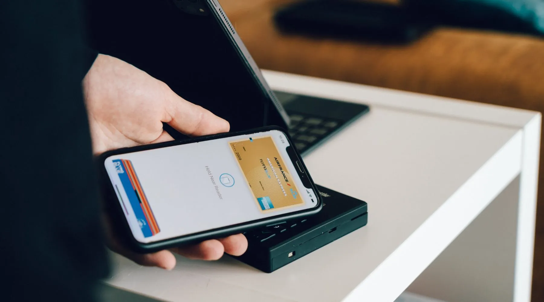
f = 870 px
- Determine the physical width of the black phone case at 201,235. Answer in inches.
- 2.8 inches.
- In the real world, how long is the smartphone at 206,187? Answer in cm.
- 14.9 centimetres.
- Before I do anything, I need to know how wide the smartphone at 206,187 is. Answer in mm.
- 73 millimetres.
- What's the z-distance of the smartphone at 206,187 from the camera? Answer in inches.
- 25.0 inches.
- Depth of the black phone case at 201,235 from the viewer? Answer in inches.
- 23.7 inches.
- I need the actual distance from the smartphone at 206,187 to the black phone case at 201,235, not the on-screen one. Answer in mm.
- 47 millimetres.
